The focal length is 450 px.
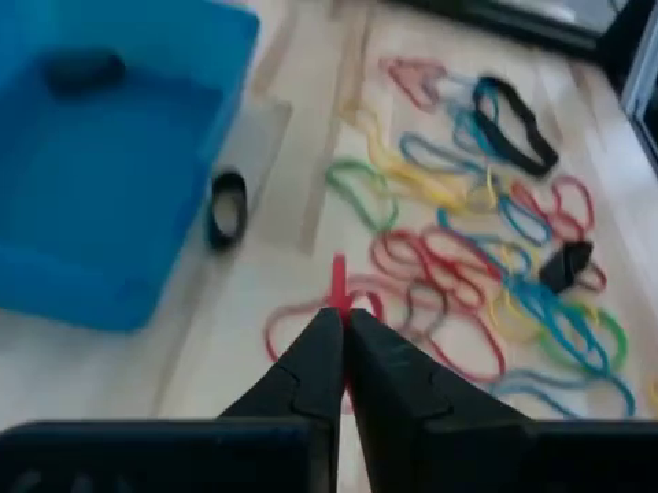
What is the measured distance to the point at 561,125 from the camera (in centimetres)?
47.2

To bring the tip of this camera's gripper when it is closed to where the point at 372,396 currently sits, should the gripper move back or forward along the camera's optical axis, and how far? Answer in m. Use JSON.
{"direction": "back", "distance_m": 0.029}

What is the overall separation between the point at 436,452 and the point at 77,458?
0.039 meters

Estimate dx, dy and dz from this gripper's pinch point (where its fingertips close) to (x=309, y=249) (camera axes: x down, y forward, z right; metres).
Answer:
(-0.018, 0.178, -0.017)

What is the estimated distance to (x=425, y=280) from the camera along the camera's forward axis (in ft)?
0.967

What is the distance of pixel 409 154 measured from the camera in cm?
38.0

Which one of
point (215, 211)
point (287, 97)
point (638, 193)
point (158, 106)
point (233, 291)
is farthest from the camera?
point (638, 193)

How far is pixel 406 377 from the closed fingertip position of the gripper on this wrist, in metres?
0.040

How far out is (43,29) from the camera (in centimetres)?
34.6

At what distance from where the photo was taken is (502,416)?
5.9 cm

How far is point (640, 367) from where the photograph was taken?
0.962 feet

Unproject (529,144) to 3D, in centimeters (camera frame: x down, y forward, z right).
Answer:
(-9.7, 43.3, 19.1)

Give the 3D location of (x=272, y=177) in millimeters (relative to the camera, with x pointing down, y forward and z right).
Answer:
(-50, 322, -42)

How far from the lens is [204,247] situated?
0.269 meters

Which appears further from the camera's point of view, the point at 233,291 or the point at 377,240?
the point at 377,240

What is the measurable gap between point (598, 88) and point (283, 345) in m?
0.529

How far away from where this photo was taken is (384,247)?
305mm

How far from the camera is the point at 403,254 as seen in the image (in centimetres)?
30.6

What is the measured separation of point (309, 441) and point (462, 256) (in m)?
0.299

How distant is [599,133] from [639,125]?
0.245ft

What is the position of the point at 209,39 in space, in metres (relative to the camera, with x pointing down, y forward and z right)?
(-0.163, 0.344, -0.094)

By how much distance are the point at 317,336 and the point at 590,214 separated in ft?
1.229

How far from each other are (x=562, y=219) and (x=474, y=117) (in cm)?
13.3

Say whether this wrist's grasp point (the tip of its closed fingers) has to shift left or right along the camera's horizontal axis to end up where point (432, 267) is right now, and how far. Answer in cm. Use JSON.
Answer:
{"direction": "right", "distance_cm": 6.5}

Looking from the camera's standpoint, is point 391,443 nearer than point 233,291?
Yes

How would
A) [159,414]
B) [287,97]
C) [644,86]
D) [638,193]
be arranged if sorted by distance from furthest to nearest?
[644,86] > [638,193] > [287,97] > [159,414]

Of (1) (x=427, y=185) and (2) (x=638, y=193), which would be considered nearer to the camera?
(1) (x=427, y=185)
